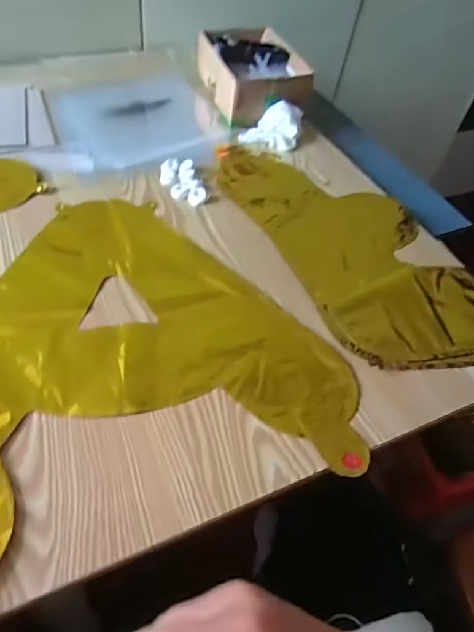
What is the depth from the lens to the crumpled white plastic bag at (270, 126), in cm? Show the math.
Edges: (238, 134), (300, 134)
Physical span across the line of sight ≈ 8.9 cm
Span in pixels = 300 - 238 = 62 px
Focal length ≈ 450 px
Distance = focal length × physical span / span in pixels = 450 × 8.9 / 62 = 64.6 cm
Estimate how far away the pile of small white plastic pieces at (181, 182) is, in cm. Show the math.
Edges: (168, 159), (197, 206)
Physical span across the line of sight ≈ 7.1 cm
Span in pixels = √((197 - 168)² + (206 - 159)²) = 55 px
Distance = focal length × physical span / span in pixels = 450 × 7.1 / 55 = 58.1 cm
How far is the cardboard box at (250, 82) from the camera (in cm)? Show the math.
Edges: (198, 72), (314, 72)
Physical span across the line of sight ≈ 18.4 cm
Span in pixels = 314 - 198 = 116 px
Distance = focal length × physical span / span in pixels = 450 × 18.4 / 116 = 71.4 cm
